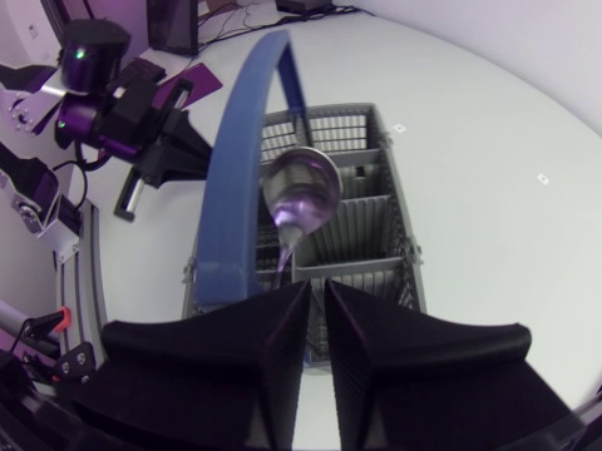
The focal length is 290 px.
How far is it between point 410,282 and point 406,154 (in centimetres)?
24.6

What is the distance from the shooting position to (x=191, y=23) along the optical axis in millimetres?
663

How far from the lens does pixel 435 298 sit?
0.837ft

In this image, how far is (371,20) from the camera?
687mm

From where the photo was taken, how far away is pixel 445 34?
546 mm

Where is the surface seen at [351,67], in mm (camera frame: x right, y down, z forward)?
(102, -332, 524)

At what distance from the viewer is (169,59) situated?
0.83 m

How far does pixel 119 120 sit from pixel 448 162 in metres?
0.38

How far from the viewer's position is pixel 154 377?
0.132ft

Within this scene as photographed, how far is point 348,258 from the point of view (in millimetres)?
267

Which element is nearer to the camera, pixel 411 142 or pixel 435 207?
pixel 435 207

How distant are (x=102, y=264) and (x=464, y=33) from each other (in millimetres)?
897

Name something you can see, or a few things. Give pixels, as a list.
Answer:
- spoon [301,199]

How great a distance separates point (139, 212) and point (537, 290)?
553mm

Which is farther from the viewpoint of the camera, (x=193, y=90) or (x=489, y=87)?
(x=193, y=90)

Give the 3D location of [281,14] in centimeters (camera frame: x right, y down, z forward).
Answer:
(-9.0, -80.4, 87.2)

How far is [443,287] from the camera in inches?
10.20

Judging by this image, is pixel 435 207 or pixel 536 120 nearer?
pixel 435 207
